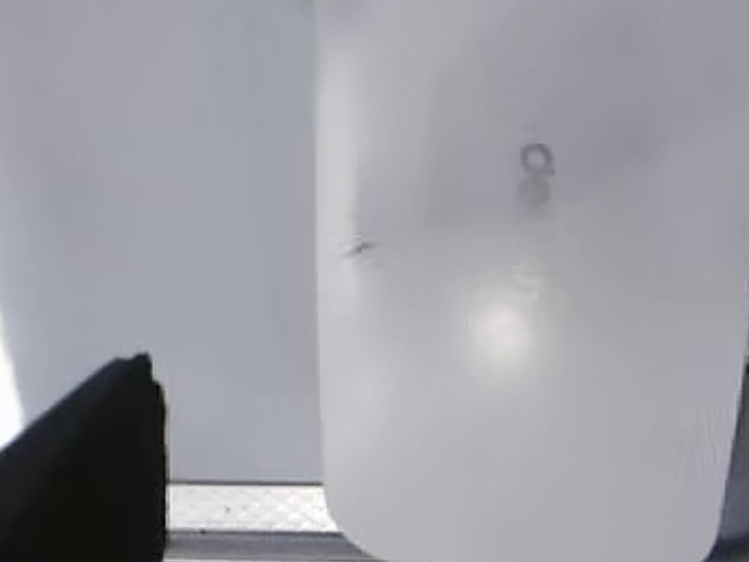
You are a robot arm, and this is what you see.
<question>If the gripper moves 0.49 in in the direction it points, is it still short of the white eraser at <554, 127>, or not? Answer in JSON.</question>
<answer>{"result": true}</answer>
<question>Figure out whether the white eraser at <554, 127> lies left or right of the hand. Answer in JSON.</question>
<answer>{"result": "right"}</answer>
